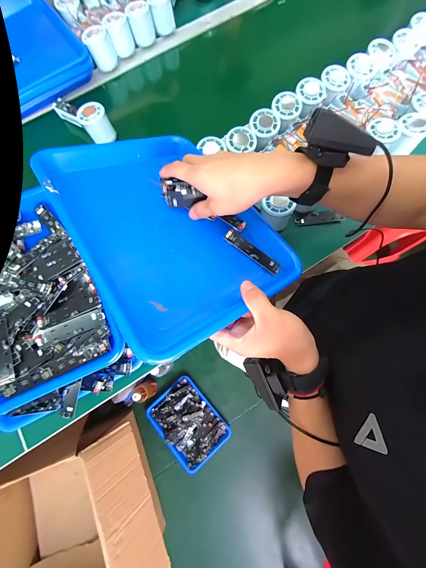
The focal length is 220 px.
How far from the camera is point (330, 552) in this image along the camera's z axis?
22.2 cm

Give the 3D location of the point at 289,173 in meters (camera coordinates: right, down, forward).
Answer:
(0.085, -0.123, 0.248)

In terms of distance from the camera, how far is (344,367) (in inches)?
10.10

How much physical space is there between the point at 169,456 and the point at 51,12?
153.8 cm

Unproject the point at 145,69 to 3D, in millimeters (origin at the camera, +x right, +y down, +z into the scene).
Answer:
(-175, -554, 577)

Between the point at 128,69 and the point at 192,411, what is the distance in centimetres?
119.7

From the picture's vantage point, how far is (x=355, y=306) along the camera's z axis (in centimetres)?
33.6

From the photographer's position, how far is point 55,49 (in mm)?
592

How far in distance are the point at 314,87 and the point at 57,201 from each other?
0.51 meters

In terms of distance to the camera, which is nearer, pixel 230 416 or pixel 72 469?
pixel 72 469

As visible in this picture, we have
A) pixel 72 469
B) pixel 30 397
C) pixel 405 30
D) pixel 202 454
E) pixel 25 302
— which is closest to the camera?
pixel 30 397

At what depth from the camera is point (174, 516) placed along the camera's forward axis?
897 millimetres

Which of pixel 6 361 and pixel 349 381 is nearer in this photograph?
pixel 349 381

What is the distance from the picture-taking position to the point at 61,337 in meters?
0.33

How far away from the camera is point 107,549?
2.002 ft

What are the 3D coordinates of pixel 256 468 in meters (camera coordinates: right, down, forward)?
(0.217, 0.925, 1.124)

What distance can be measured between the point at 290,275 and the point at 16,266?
0.41 metres

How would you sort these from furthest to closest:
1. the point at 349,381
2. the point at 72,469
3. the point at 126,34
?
the point at 72,469 → the point at 126,34 → the point at 349,381

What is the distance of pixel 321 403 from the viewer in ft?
0.93

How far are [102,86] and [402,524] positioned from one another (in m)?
0.88

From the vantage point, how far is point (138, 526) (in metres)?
0.69

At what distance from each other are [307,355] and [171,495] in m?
1.10

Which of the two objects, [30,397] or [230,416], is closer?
[30,397]
